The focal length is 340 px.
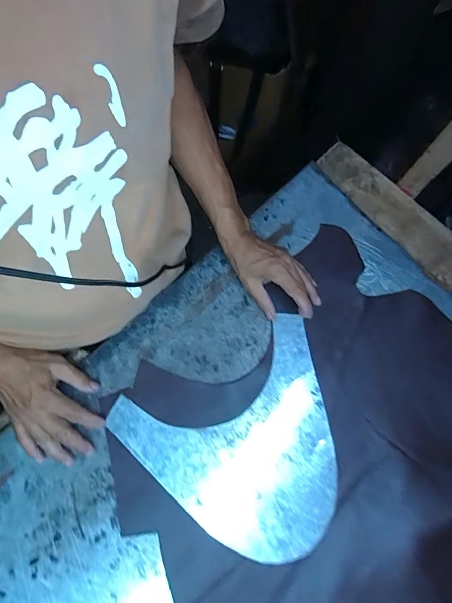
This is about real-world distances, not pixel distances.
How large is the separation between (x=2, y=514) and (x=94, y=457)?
12.2 cm

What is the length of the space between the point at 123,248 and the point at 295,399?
1.007 ft

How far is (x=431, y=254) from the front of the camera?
0.544 meters

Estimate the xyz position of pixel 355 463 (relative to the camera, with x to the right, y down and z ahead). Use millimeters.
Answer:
(173, 216, 453)

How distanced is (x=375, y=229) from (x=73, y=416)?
1.684 feet

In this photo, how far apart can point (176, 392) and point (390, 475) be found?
304 millimetres

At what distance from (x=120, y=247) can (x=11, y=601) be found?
1.435 ft

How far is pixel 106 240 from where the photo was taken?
0.310m

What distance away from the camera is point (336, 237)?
0.537m

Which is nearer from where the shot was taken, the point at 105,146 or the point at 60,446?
the point at 105,146

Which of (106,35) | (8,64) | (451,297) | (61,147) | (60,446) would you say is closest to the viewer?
(8,64)

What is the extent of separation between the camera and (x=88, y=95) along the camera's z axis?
203 millimetres

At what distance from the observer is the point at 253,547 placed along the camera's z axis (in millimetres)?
425

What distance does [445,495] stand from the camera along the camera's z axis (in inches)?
17.20

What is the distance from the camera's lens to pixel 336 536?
43.2cm

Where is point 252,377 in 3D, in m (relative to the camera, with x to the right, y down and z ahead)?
(0.037, 0.107, 0.480)

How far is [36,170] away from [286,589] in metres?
0.528

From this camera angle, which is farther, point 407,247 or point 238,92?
point 238,92

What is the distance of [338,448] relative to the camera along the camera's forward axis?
45.7 cm

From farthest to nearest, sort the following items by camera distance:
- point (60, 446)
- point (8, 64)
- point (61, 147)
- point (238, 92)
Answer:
point (238, 92) → point (60, 446) → point (61, 147) → point (8, 64)

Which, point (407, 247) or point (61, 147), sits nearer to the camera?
point (61, 147)

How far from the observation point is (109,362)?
0.474m

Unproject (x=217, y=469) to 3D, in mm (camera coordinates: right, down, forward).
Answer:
(-11, 220, 445)
